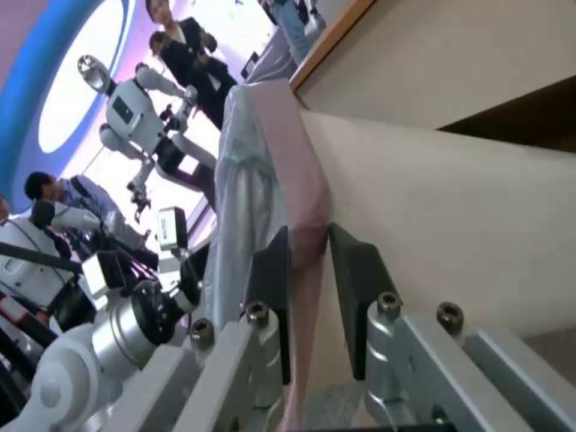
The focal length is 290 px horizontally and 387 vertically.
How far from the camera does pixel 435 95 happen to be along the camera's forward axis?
0.373 meters

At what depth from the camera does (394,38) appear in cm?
35.3

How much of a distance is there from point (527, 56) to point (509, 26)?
3.0 centimetres

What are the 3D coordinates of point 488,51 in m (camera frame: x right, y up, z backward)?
(0.207, 0.130, -0.302)

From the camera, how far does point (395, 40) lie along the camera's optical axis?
355mm

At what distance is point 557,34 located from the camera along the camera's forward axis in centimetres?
26.0

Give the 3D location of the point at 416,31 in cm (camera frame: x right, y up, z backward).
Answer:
(14.5, 16.0, -33.2)

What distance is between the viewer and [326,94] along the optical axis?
49.3 cm

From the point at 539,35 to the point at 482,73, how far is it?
0.184 feet

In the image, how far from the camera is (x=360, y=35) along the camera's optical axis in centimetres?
37.7

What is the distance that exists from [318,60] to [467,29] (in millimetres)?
198

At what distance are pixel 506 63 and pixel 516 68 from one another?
0.034 feet

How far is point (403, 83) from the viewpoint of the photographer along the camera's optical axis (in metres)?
0.389

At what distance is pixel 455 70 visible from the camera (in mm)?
336

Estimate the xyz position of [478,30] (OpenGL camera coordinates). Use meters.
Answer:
(0.192, 0.143, -0.294)

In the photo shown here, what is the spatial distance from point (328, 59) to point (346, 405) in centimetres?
53.2

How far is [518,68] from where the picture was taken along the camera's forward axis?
0.296 metres
